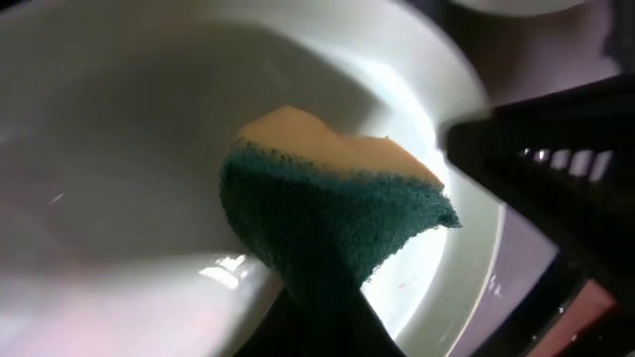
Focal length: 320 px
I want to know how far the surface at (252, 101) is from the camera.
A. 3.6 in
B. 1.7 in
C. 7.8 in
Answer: A. 3.6 in
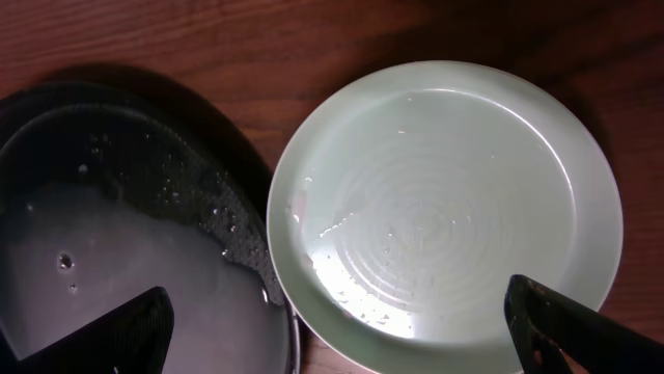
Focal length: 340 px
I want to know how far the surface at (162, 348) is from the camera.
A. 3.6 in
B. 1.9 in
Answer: A. 3.6 in
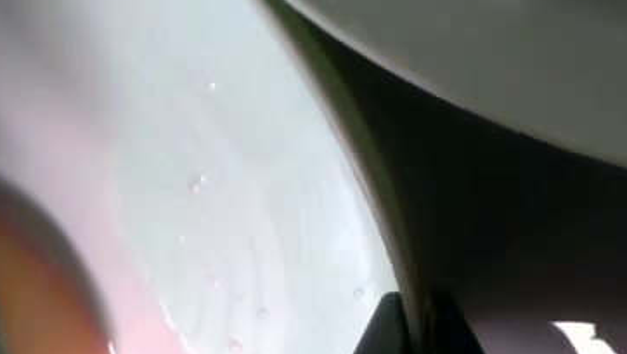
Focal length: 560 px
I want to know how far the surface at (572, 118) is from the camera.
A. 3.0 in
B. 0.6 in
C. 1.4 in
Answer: A. 3.0 in
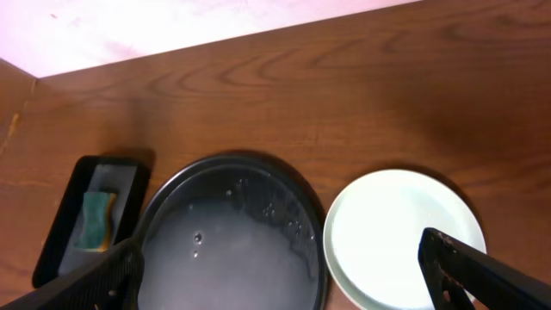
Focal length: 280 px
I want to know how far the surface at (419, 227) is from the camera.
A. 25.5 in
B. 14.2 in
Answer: B. 14.2 in
